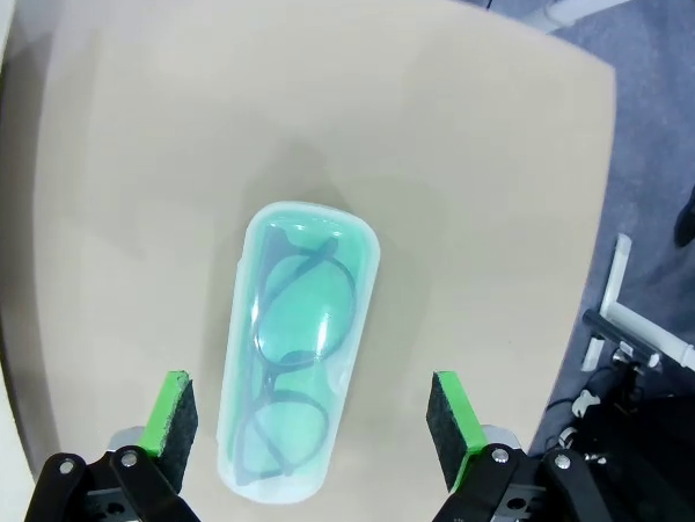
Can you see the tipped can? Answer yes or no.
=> No.
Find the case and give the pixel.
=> (299,342)
